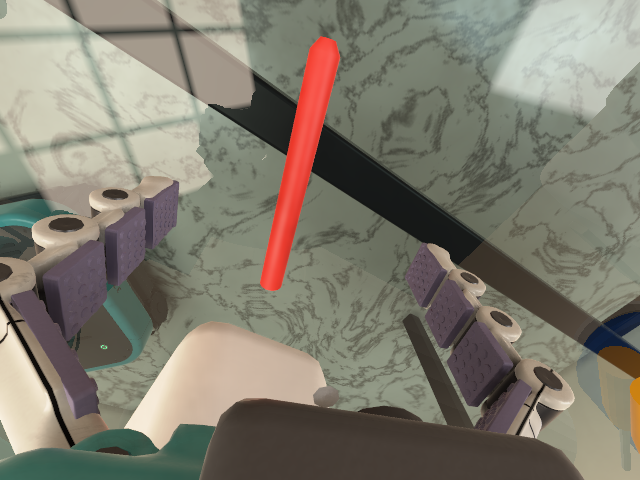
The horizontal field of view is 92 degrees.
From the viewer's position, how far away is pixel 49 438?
0.051 metres

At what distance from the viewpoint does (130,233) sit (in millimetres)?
100

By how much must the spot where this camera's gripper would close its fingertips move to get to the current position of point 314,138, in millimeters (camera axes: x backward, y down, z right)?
(-20, -53, 5)

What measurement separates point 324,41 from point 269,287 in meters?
0.152

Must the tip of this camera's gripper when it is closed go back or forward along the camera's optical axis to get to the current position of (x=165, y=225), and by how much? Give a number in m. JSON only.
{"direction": "back", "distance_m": 0.019}

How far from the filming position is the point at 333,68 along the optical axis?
0.153m

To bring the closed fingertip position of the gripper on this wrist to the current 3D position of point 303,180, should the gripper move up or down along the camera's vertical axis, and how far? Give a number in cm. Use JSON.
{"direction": "up", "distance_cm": 3.2}

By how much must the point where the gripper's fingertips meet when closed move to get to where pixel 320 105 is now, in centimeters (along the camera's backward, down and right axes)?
(-1.1, -6.7, 0.9)

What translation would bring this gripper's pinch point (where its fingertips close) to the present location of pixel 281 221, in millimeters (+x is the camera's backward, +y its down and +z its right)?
(-43, -8, -16)

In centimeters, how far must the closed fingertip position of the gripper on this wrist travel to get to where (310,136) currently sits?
5.6

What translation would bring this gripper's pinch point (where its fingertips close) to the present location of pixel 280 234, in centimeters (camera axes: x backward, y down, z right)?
(-4.8, 0.0, -1.7)

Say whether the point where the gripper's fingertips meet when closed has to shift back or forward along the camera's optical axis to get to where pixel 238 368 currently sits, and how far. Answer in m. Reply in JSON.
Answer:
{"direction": "forward", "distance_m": 0.060}

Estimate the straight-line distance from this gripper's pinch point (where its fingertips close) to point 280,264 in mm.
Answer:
66

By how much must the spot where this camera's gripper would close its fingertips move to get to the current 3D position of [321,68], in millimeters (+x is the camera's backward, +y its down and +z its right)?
(-2, -81, 9)

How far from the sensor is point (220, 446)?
2.1cm

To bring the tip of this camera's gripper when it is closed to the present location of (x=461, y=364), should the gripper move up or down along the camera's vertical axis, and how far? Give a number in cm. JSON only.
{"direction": "down", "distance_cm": 4.7}

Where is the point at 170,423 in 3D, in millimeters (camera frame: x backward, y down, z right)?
(-170, 101, -83)

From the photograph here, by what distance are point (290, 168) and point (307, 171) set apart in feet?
0.033

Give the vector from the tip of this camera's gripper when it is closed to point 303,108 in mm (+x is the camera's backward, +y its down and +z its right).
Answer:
(-12, -66, 0)
